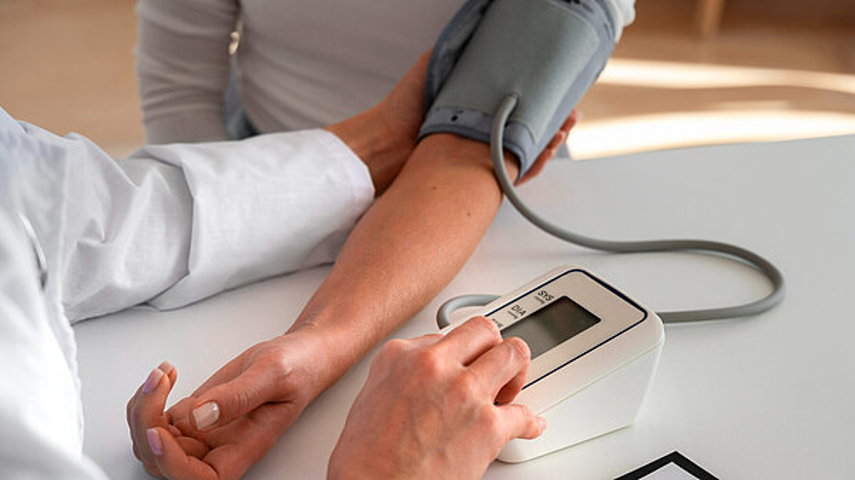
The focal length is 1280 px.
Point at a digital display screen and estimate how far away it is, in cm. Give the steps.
Position in the image: (552, 325)
Endpoints: (502, 336), (594, 315)
Size in pixels = √((594 − 502)² + (336 − 315)²) = 94 px
Physical size ≈ 6.5 cm
Distance = focal length × physical size / size in pixels = 1280 × 6.5 / 94 = 88.5 cm
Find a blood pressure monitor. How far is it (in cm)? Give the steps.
Position in the image: (576, 355)
Endpoints: (573, 267), (582, 440)
Size in pixels = √((582 − 573)² + (440 − 267)²) = 173 px
Physical size ≈ 11.5 cm
Distance = focal length × physical size / size in pixels = 1280 × 11.5 / 173 = 85.1 cm
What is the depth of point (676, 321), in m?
0.94
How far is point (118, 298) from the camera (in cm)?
96.6
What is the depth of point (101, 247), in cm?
93.9
